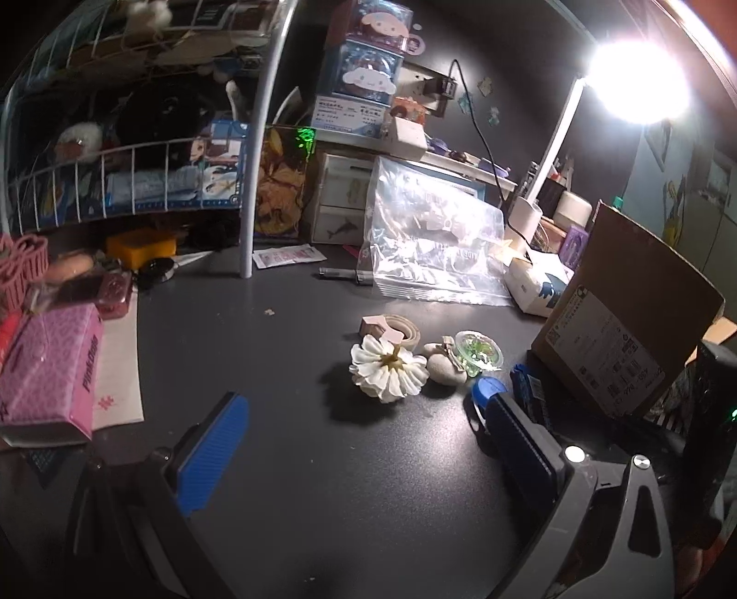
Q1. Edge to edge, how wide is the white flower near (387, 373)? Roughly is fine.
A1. 53 mm.

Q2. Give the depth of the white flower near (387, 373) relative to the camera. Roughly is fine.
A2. 180 mm.

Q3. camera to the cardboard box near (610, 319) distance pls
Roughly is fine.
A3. 188 mm.

